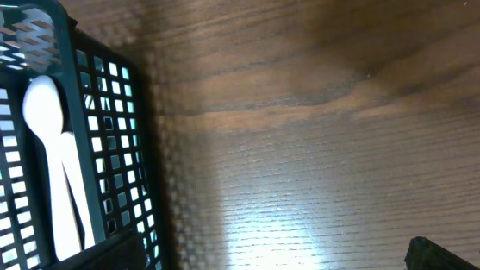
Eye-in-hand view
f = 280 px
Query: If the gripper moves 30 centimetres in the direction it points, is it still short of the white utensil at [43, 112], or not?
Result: No.
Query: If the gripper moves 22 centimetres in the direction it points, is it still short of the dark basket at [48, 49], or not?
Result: No.
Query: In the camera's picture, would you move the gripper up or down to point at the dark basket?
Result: up
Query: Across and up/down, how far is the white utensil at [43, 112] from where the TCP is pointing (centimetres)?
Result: 18.9 left; 0.7 up
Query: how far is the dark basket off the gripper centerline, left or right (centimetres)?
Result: 15.7 left
